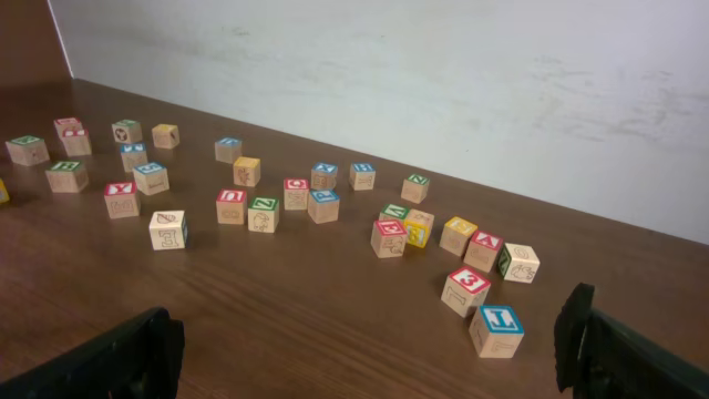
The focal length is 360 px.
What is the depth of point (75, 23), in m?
0.829
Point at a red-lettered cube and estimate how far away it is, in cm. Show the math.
Location: (388, 232)
Opposite edges: (389, 220), (389, 256)
Apparent span = 256 - 220 = 36 px
Real span ≈ 4.1 cm
Distance = focal length * real span / apparent span = 360 * 4.1 / 36 = 41.0 cm
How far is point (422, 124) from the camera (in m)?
0.604
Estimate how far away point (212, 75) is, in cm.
73.4
